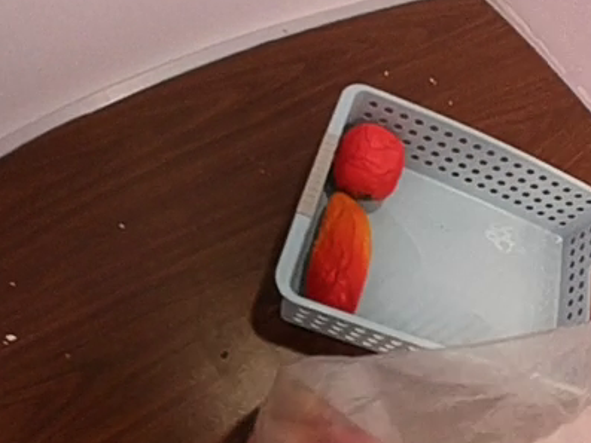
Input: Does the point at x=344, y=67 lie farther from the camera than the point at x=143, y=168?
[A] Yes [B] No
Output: A
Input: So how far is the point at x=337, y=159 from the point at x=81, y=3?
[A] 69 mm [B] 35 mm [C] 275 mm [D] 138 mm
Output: C
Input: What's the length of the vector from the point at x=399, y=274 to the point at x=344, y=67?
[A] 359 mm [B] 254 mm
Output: B
